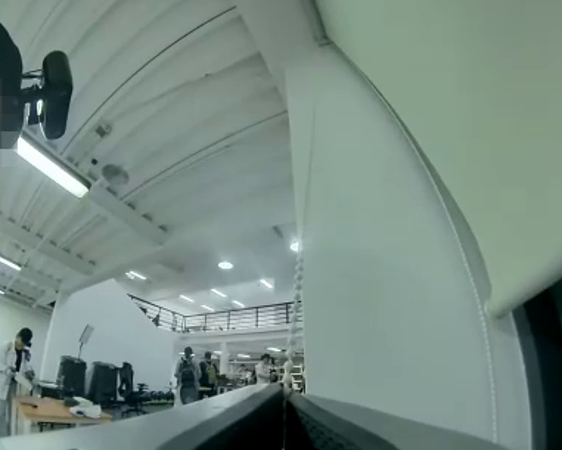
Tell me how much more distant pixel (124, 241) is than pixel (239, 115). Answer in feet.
About 3.4 feet.
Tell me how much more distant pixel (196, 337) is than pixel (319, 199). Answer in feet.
About 12.3 feet.
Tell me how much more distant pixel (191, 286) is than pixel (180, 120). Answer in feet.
About 8.2 feet.
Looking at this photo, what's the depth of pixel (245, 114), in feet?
Somewhere near 4.8 feet.
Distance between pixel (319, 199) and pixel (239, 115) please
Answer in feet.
I'd say 4.4 feet.
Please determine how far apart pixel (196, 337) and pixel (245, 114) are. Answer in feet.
Approximately 14.2 feet.
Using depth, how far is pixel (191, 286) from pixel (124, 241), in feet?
They're about 5.8 feet apart.
